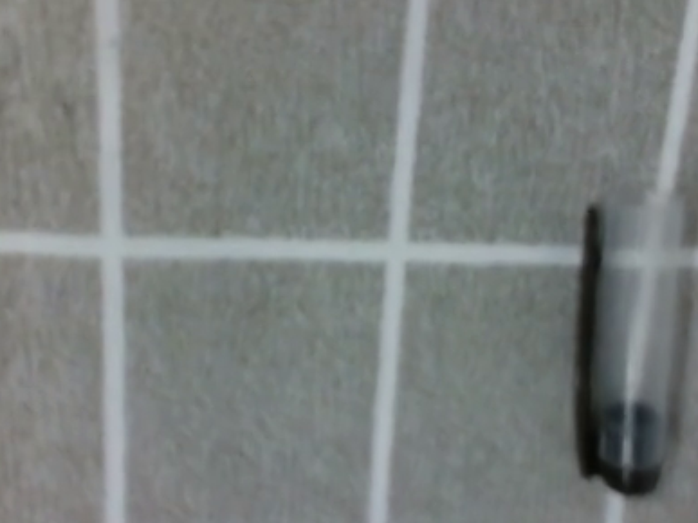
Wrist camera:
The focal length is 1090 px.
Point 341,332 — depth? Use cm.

About 15.6 centimeters.

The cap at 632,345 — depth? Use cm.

About 16.6 centimeters.

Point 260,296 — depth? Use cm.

About 15.2 centimeters.

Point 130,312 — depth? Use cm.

About 14.8 centimeters.

